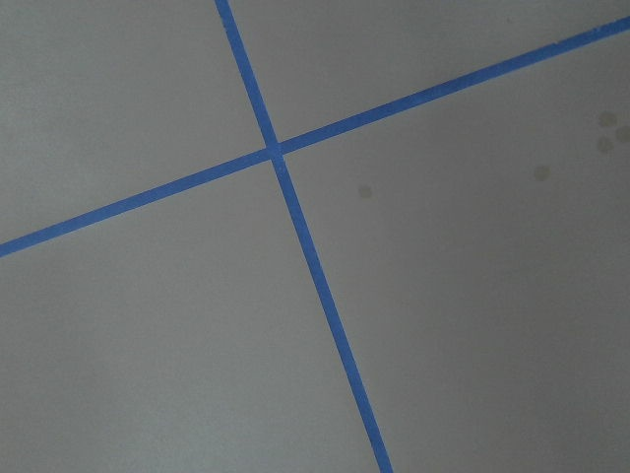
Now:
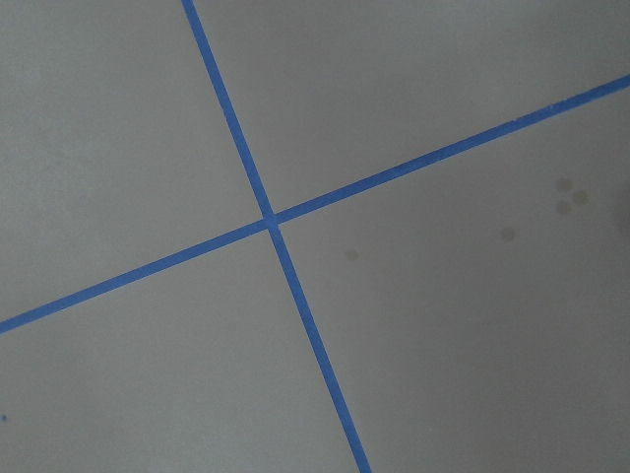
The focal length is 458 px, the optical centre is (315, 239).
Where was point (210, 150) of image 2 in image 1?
[207, 67]
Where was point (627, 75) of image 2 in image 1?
out of view
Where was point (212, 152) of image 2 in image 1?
[209, 69]
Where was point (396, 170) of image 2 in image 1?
[418, 97]
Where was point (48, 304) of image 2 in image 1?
[24, 238]
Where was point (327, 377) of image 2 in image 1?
[332, 326]
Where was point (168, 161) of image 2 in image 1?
[160, 78]
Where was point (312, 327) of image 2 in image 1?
[318, 271]
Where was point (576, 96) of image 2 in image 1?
[627, 17]
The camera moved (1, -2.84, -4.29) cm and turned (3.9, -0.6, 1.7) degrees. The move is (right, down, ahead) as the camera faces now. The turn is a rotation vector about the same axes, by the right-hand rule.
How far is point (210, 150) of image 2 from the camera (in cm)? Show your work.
Match in image 1: (207, 67)
Lens distortion: small
Without the rotation = (207, 67) rotated by (-3.9, 0.6, -1.7) degrees = (210, 105)
Parallax in y = 105 − 150 = -45 px
Pixels from centre = 105 − 239 = -134 px
Depth = (focal length × move down − pixels from centre × move ahead) / parallax = (458 × (-2.84) − (-134) × (-4.29)) / (-45) = (-1300.72 − 574.86) / (-45) = -1875.58 / (-45) = 41.7 cm
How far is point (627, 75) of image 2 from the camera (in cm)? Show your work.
Match in image 1: out of view, so can't triangulate
Estimated depth ≈ 40.0 cm
